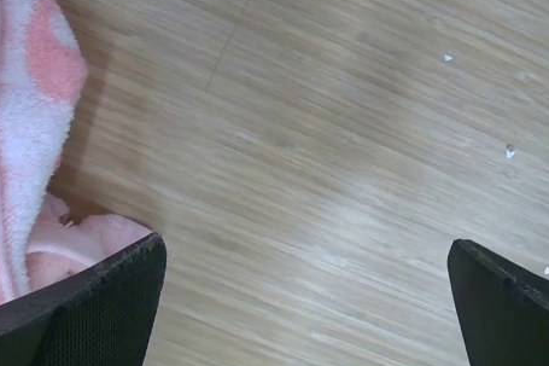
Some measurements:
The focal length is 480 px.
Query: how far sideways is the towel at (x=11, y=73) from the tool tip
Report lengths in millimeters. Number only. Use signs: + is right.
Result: -129
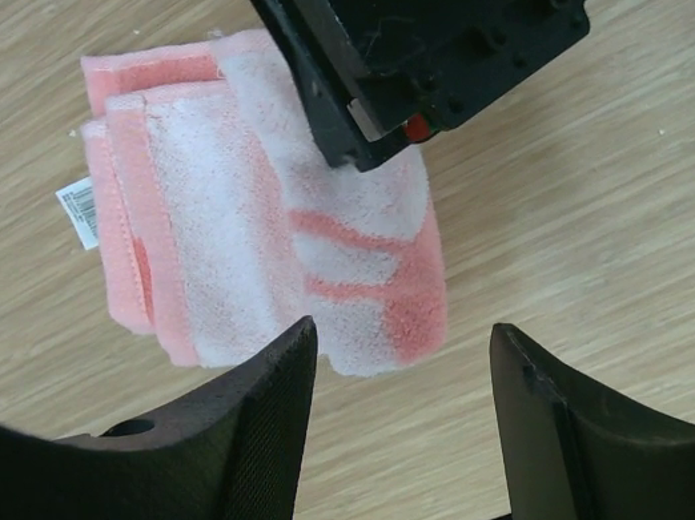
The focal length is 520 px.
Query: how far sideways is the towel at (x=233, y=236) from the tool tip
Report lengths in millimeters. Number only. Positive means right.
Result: -77
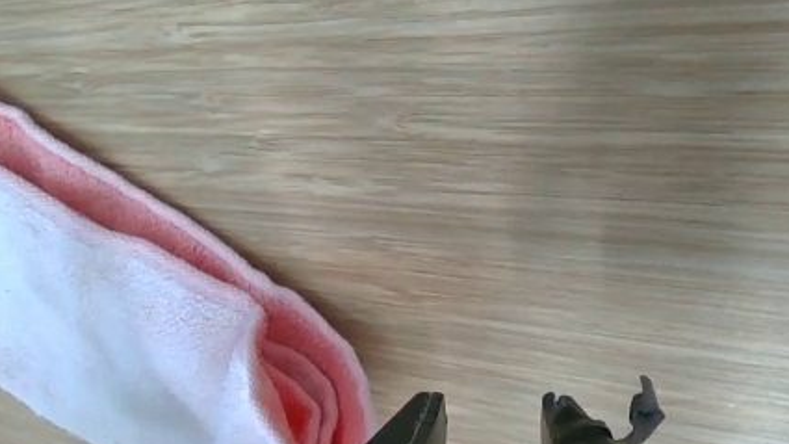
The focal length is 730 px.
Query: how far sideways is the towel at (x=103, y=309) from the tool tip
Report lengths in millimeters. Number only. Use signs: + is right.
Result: -129
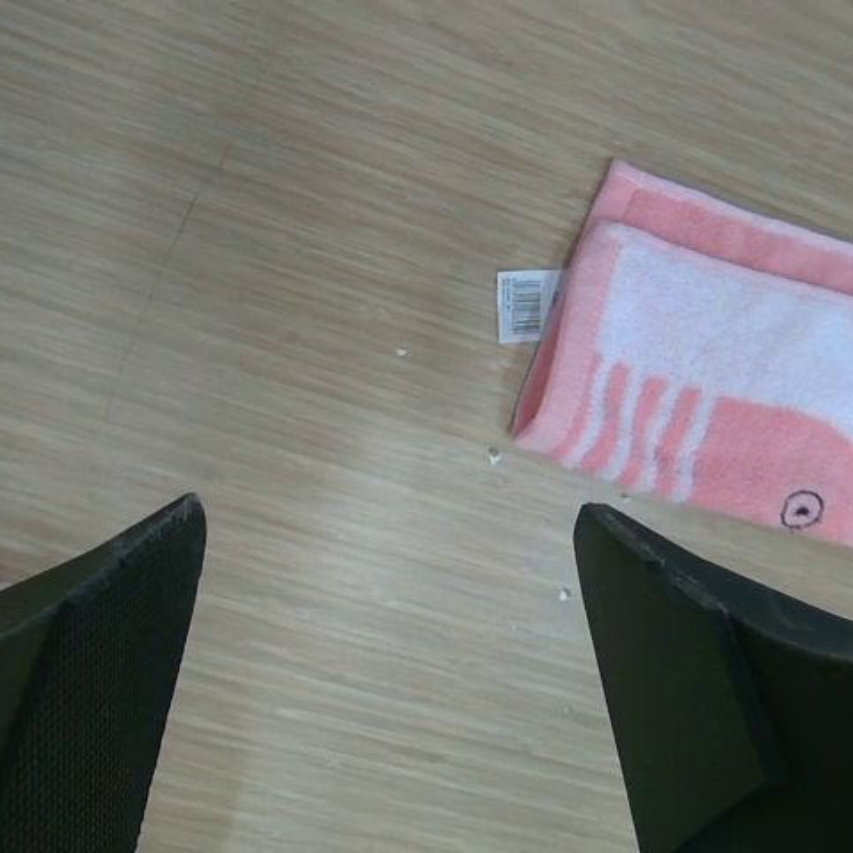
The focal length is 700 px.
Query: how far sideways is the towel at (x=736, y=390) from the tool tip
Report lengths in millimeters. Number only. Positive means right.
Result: +148
